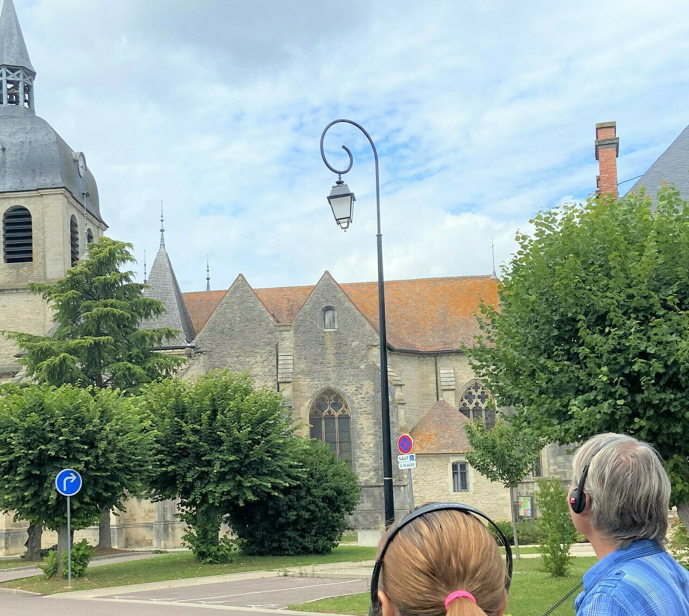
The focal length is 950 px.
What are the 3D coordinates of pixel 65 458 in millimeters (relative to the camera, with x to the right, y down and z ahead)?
(-6775, 3639, 22513)

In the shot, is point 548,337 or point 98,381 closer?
point 548,337

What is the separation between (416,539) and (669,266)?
11406 millimetres

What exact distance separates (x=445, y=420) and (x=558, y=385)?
27494mm

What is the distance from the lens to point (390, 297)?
153ft

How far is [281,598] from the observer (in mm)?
17007

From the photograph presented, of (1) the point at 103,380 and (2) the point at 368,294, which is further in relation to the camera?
(2) the point at 368,294

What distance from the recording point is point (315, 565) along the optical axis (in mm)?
23996

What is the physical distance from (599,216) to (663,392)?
261 cm

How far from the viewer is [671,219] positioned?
12.7 metres

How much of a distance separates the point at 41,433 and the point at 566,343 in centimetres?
1420

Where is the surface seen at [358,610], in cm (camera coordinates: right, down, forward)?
(22, 473, 1443)

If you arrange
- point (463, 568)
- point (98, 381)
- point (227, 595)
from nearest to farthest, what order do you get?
point (463, 568), point (227, 595), point (98, 381)

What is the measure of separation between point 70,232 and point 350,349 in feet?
48.8

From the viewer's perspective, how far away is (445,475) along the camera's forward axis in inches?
1491

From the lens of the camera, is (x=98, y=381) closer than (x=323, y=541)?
No

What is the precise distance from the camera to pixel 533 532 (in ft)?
99.6

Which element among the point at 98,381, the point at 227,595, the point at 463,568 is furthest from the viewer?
the point at 98,381

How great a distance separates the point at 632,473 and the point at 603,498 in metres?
0.09

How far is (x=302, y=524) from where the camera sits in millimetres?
29009

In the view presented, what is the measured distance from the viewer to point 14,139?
4540 centimetres

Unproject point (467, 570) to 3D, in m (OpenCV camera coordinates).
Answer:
(0.22, 0.46, 1.64)

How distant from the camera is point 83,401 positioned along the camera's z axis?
919 inches
